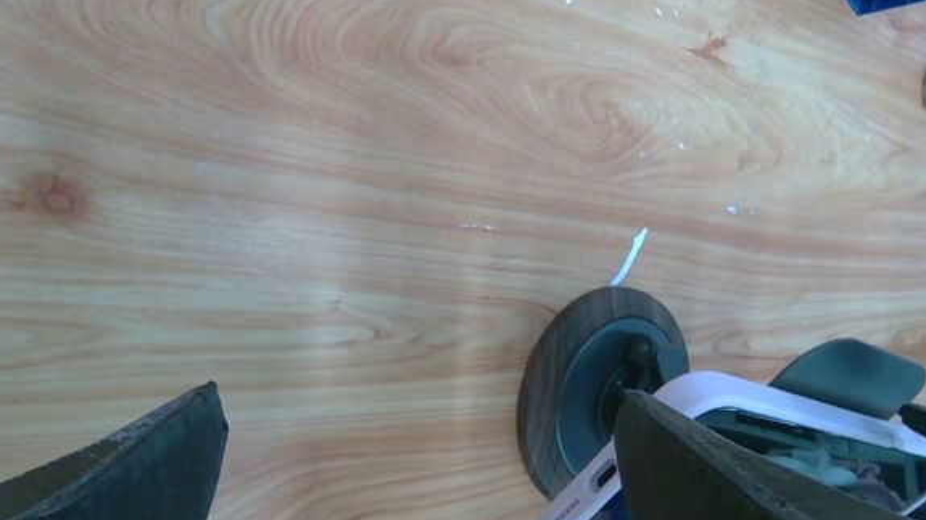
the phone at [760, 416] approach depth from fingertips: 14 millimeters
